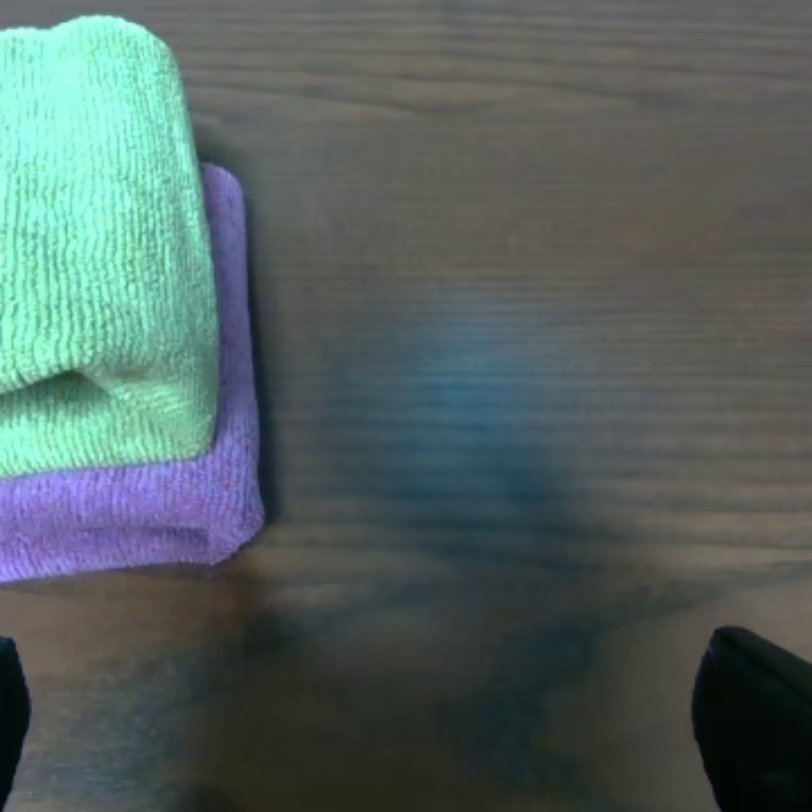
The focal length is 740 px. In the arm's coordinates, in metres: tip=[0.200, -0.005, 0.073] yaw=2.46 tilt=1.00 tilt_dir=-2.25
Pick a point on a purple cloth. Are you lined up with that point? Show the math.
Purple cloth: at (57, 522)
Going straight down, the gripper lands at: (340, 746)
Gap right in the image: about -0.066 m
Gap up in the image: about 0.045 m
Image right, in the arm's axes = (cos(yaw), sin(yaw)) = (cos(2.46), sin(2.46)) = (-0.777, 0.630)
Image up, in the arm's axes = (-sin(yaw), cos(yaw)) = (-0.630, -0.777)
Move = gap right * image right + gap up * image up = -0.066 * (-0.777, 0.630) + 0.045 * (-0.630, -0.777) = (0.023, -0.077) m
Target = tip + move = (0.200, -0.005) + (0.023, -0.077) = (0.223, -0.082) m
Distance to move = sqrt(0.023^2 + (-0.077)^2) = 0.080 m
Lined up (within 0.02 m)? 0.080 >= 0.02, so no
